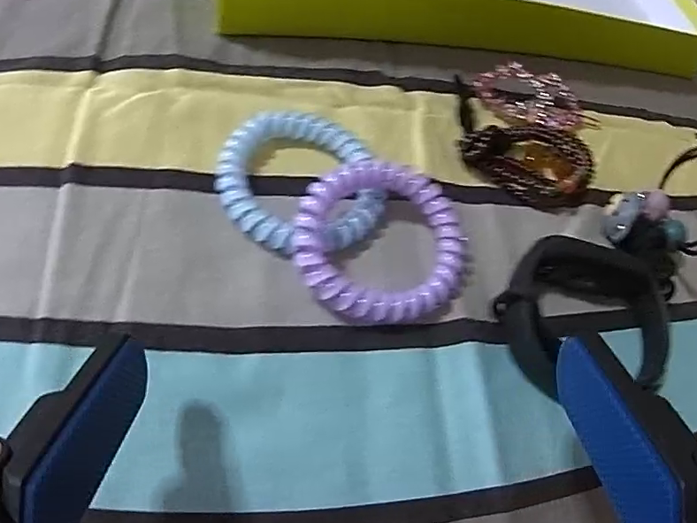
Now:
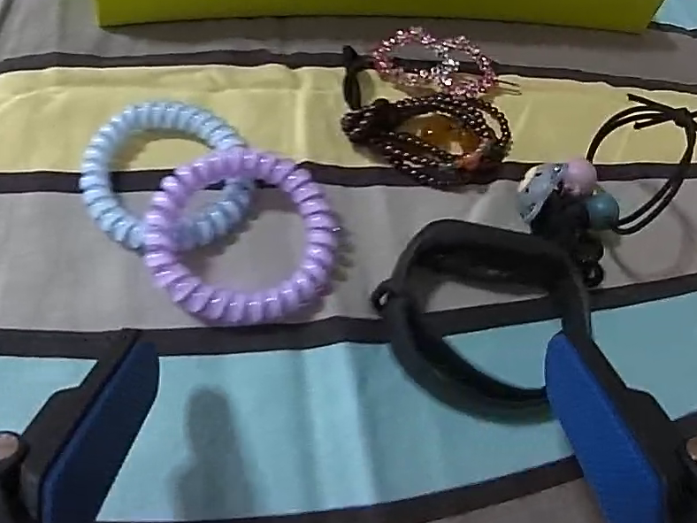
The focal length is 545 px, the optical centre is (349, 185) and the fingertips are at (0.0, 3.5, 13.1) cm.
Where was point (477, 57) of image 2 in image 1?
[565, 94]
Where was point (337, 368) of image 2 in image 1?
[465, 366]
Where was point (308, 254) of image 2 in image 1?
[441, 261]
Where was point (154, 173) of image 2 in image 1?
[289, 180]
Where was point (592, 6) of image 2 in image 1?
[653, 51]
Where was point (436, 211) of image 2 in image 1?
[540, 228]
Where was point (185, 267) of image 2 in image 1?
[334, 268]
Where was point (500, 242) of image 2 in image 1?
[601, 258]
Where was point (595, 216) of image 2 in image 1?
[669, 239]
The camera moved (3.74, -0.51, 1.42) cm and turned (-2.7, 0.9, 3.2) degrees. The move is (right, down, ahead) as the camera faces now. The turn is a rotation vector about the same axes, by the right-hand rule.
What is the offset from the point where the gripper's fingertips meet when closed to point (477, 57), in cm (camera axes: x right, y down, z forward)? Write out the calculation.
In image 1: (565, 94)
Lens distortion: too large to triangulate
Depth by eye: about 20.4 cm
Right of the camera: about 5.0 cm
Down from the camera: about -4.9 cm
Offset = (right, down, depth) - fingertips = (5.0, -4.9, 20.4) - (0.0, 3.5, 13.1) = (5.0, -8.4, 7.3) cm
Between the fingers? no
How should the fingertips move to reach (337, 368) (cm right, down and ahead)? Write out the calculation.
In image 1: (465, 366)
Lens distortion: small
Corrected for the turn = (465, 366) rotated by (2.7, -0.9, -3.2) degrees = (464, 331)
Disparity in x = 464 - 337 = 127 px
Pixels from centre = 464 - 349 = 115 px
Depth = (focal length * move right - pixels from centre * move ahead) / disparity = (545 * 3.74 - 115 * 1.42) / 127 = (2038.3 - 163.3) / 127 = 1875 / 127 = 14.8 cm
Right of the camera: about -0.3 cm
Down from the camera: about 5.2 cm
Offset = (right, down, depth) - fingertips = (-0.3, 5.2, 14.8) - (0.0, 3.5, 13.1) = (-0.3, 1.7, 1.7) cm
Between the fingers? no
